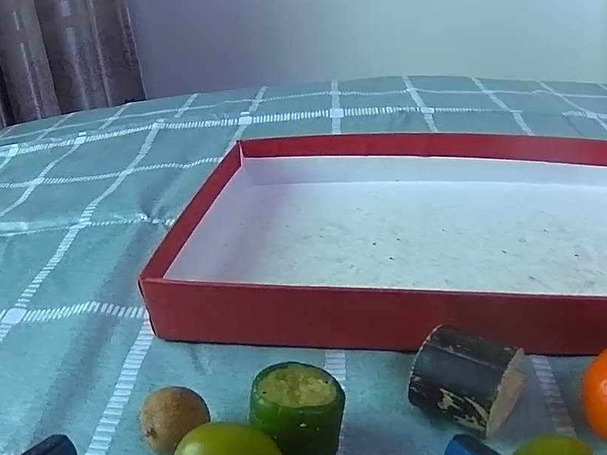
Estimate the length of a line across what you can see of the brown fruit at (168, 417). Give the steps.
True size ≈ 2.6 cm
Edge pixels: (145, 440), (195, 392)
Apparent size = √((195 - 145)² + (440 - 392)²) = 69 px
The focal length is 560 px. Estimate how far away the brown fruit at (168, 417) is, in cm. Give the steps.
Distance from the camera = focal length · true size / apparent size = 560 · 2.6 / 69 = 21.1 cm
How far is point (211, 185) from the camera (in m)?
0.340
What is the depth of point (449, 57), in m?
1.066
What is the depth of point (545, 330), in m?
0.212
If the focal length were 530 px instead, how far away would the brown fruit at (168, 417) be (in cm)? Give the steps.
Distance from the camera = focal length · true size / apparent size = 530 · 2.6 / 69 = 20.0 cm
